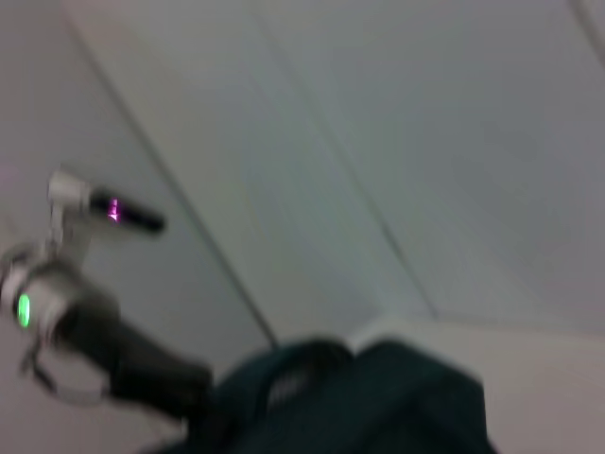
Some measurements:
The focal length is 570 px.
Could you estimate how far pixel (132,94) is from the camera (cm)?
128.7 cm
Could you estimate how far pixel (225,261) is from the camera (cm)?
150.3 cm
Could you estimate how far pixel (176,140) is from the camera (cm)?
123.5 cm
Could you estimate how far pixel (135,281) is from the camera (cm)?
152.1 cm
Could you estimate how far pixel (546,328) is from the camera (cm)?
65.8 cm
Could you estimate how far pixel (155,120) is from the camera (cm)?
127.2 cm
